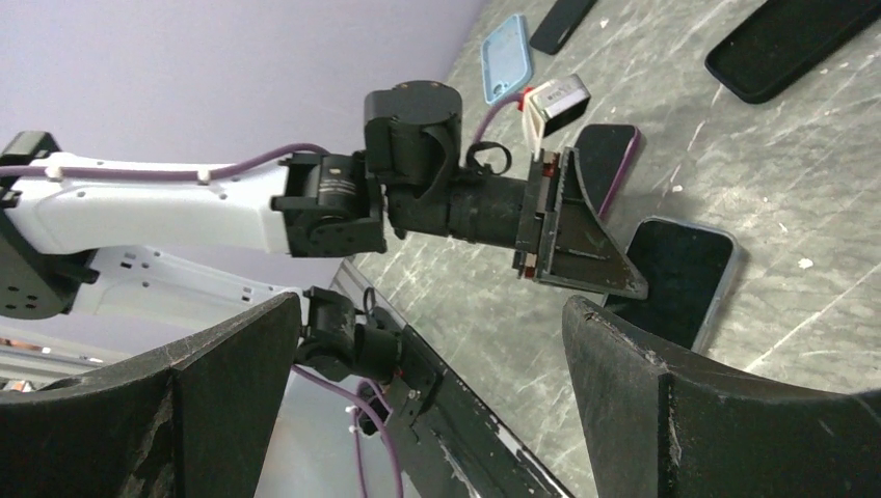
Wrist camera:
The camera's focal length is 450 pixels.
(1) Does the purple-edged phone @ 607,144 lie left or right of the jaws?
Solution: Hmm, right.
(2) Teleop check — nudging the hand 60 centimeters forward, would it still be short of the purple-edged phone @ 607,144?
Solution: No
